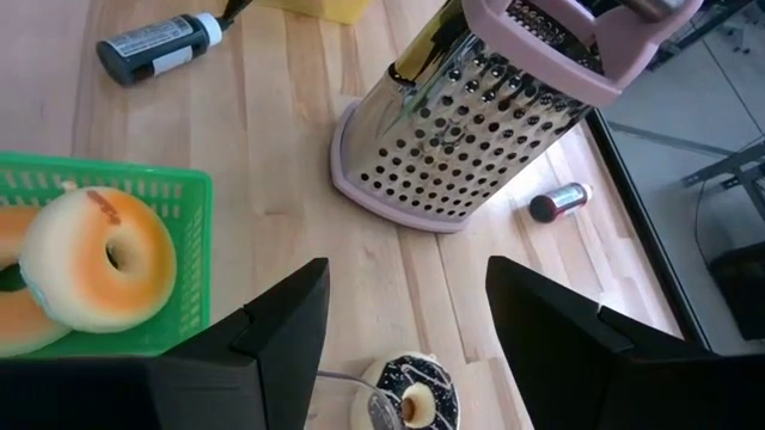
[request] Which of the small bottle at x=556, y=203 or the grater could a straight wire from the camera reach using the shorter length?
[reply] the grater
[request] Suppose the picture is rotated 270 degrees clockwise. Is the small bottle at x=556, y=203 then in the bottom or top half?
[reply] top
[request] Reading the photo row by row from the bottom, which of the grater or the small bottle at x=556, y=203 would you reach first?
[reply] the small bottle
